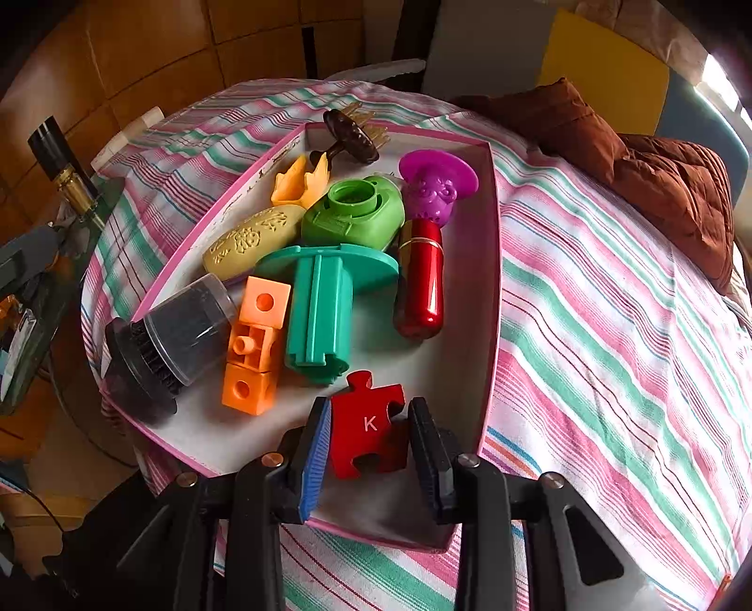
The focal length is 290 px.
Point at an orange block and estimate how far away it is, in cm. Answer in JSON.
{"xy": [264, 300], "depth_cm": 11.7}
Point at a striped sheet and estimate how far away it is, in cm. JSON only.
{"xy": [596, 285], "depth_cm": 16.9}
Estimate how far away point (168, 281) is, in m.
0.15
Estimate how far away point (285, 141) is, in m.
0.22
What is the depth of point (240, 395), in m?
0.12
